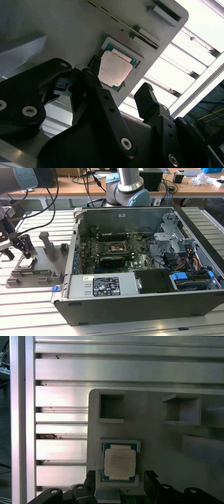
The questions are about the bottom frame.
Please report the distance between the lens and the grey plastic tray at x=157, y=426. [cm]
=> 20.3
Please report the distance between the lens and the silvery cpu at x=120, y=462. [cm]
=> 18.9
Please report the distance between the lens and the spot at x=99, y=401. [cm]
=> 16.3
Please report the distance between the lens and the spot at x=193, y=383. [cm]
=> 21.0
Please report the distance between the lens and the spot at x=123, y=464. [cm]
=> 18.9
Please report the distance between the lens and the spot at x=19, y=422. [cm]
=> 20.3
